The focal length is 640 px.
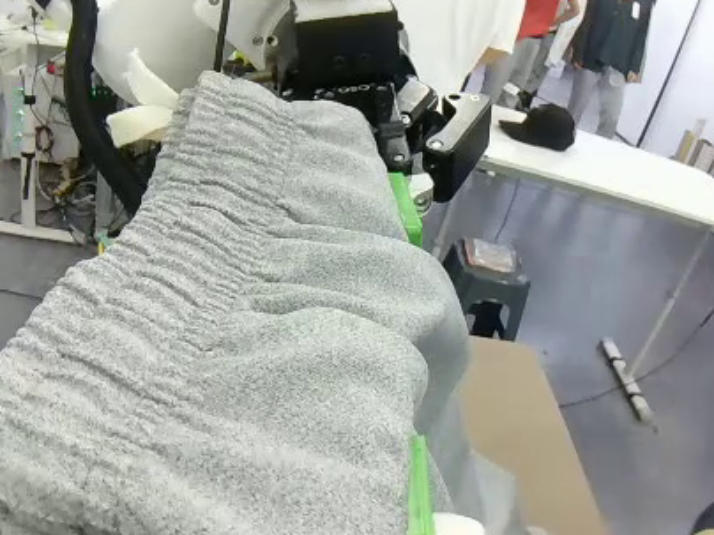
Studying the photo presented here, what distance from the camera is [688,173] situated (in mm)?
2139

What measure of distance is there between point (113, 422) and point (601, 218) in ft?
13.55

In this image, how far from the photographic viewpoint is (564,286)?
9.722 ft

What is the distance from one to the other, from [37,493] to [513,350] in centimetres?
85.9

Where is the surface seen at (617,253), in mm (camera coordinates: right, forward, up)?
(1495, 3484, 92)

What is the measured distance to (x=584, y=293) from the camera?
294.2cm

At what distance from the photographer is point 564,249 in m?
3.34

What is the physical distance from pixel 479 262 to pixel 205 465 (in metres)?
1.99

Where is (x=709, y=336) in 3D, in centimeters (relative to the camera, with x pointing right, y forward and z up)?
(175.9, 286.0, -33.1)

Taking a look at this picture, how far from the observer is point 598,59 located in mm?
3901

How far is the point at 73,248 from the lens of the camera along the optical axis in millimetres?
2270

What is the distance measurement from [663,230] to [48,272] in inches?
145.62

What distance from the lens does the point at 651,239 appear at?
149.11 inches

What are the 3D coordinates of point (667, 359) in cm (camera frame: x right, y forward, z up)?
(137.4, 259.8, -39.9)

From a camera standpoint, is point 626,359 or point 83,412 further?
point 626,359

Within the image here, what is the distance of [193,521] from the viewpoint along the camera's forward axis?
8.1cm

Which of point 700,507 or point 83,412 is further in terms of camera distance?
point 700,507

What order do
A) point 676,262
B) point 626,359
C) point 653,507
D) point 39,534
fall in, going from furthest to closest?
point 676,262 → point 626,359 → point 653,507 → point 39,534

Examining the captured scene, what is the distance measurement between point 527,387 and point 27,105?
204.0 centimetres

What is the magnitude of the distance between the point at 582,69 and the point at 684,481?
2.98 meters

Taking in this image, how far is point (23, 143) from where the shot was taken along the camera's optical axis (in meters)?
2.12

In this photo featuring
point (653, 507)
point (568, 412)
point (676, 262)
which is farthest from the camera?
point (676, 262)

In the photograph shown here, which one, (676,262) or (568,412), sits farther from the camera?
(676,262)
